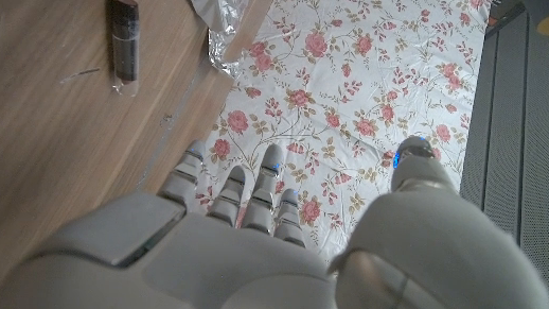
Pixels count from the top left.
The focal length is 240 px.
Estimate depth: the spot at pixel [528, 34].
63 in.

How far off is the spot at pixel [126, 152] from whoever took this picture?
12 in.

Estimate the distance between the camera and the spot at pixel [243, 140].
28 in.

The spot at pixel [532, 213] — depth?
45 in.

If I drew a straight line from the spot at pixel [317, 49] to the spot at pixel [532, 213], how long would it be?
53 in.

